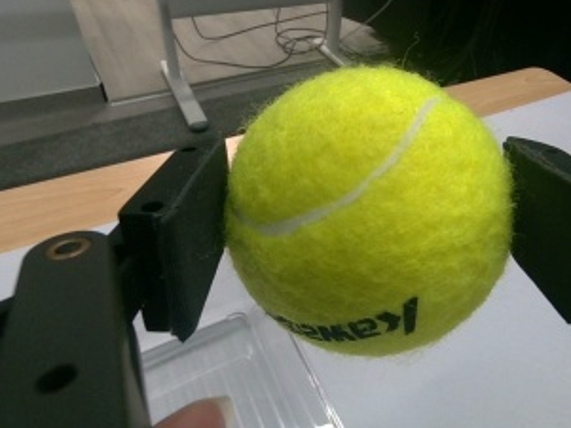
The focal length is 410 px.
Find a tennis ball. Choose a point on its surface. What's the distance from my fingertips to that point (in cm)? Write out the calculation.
Where the fingertips would meet: at (355, 182), depth ≈ 10.8 cm
Tennis ball: at (368, 196), depth ≈ 8.0 cm
Forward = object depth − fingertip depth = 8.0 − 10.8 = -2.8 cm
Right of the fingertips ≈ 0.1 cm
Down from the fingertips ≈ 0.4 cm
Straight-line distance = √(forward² + right² + down²) = √((-2.8)² + 0.1² + 0.4²) = 2.8 cm
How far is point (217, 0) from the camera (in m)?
1.60
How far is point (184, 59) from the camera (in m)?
1.90
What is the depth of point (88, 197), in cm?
37.4
